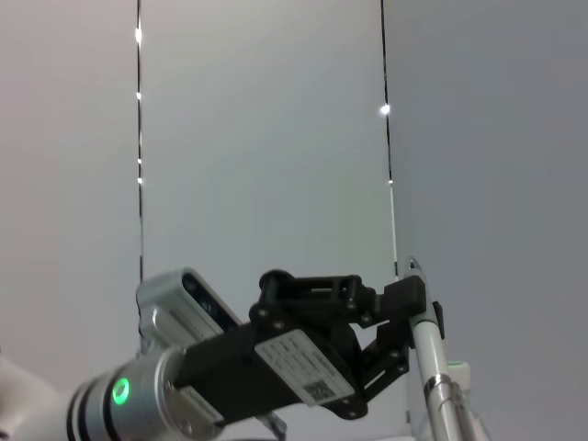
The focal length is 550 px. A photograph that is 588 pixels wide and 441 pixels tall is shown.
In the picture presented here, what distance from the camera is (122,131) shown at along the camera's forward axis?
77.7cm

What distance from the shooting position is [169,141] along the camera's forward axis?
2.617 feet

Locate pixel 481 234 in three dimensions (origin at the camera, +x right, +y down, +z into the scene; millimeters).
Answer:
(233, 16, 716)

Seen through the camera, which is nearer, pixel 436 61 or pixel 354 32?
pixel 436 61

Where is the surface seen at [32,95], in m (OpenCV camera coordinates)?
(-0.354, -0.168, 0.743)

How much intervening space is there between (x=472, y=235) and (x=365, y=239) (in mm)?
195

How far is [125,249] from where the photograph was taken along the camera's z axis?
0.76m

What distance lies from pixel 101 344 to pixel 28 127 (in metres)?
0.30

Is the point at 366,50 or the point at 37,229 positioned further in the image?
the point at 366,50

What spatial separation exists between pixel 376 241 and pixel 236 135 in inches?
10.86

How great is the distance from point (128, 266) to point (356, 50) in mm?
497

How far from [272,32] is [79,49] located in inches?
11.15

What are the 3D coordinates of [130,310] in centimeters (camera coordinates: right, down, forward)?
(-23.0, 11.9, 75.7)

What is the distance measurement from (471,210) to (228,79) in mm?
402

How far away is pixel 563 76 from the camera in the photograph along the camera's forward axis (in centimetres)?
60.1

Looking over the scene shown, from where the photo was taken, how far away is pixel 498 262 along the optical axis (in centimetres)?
69.0

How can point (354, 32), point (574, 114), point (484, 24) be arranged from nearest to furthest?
point (574, 114)
point (484, 24)
point (354, 32)

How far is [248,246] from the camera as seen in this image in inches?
32.30

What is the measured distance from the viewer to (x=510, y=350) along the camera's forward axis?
2.210 ft

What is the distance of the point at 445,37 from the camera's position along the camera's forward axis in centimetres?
78.3

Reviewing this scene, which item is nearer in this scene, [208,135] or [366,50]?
[208,135]

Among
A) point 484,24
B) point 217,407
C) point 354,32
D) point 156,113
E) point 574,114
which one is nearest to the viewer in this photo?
point 217,407

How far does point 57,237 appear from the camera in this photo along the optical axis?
735 mm
